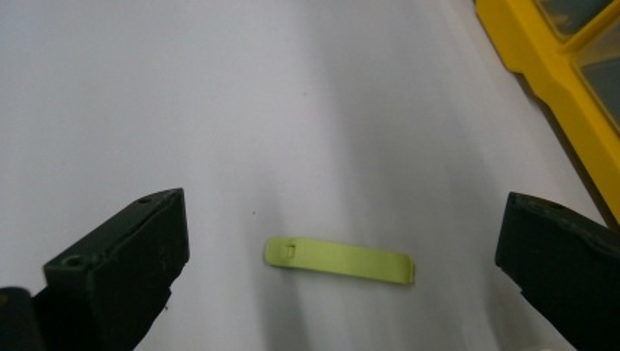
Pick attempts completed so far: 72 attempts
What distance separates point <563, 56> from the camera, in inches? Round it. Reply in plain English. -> About 7 in from the camera.
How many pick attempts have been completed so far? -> 72 attempts
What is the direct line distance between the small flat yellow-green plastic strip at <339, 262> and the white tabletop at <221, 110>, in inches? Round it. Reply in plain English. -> Around 4 in.
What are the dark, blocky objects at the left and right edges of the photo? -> Gripper fingers
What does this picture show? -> A flat yellow-green plastic strip lies on a white surface between two black gripper fingers, with part of a yellow case with clear panels at the top right.
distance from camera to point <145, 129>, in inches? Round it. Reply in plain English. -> The camera is 7 in from point <145, 129>.
